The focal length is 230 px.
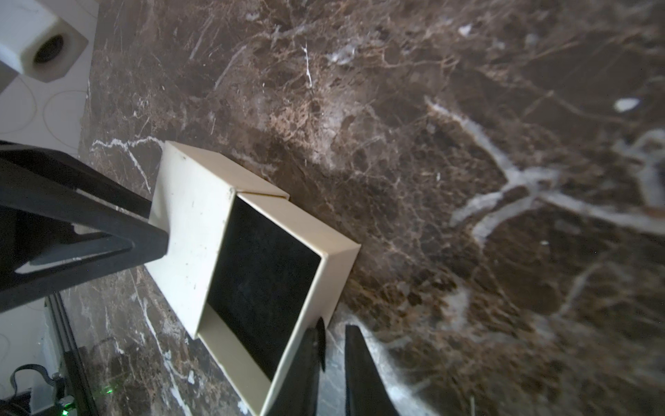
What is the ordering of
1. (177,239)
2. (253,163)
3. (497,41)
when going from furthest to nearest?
(253,163), (177,239), (497,41)

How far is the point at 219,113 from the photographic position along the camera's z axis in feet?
0.584

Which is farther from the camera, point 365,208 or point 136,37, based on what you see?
point 136,37

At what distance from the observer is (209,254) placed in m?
0.112

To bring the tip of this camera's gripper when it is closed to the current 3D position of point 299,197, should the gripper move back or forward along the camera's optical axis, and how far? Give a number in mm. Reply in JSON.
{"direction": "forward", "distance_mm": 38}

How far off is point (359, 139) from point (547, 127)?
0.069 metres

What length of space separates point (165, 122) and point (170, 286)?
166 mm

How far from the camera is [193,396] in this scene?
7.16 inches

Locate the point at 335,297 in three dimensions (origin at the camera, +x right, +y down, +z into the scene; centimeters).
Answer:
(0.2, 4.0, 11.1)

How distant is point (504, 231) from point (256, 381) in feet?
0.404

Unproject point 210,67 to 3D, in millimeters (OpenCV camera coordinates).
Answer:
(-98, -105, 187)

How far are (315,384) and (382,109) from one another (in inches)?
4.27

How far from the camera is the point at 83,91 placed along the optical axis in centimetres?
42.5

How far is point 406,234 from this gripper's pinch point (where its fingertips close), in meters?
0.051

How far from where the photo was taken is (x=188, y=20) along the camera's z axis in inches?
8.29

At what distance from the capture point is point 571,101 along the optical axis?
74 millimetres

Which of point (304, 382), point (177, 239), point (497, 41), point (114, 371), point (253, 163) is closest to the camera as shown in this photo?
point (304, 382)

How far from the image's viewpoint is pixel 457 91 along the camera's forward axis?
92 mm

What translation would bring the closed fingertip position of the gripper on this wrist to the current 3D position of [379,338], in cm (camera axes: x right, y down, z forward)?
(2.1, 0.4, 0.9)

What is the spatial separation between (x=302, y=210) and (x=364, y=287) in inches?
1.87

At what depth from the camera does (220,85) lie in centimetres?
17.9

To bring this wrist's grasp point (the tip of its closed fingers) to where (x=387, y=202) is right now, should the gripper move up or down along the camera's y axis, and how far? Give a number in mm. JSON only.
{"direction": "up", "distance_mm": 52}

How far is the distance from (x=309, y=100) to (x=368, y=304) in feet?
0.347

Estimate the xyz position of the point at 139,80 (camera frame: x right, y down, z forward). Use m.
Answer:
(-0.221, -0.135, 0.266)

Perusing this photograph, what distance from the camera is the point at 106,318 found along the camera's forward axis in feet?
0.960

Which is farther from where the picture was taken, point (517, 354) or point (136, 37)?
point (136, 37)

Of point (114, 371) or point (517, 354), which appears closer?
point (517, 354)
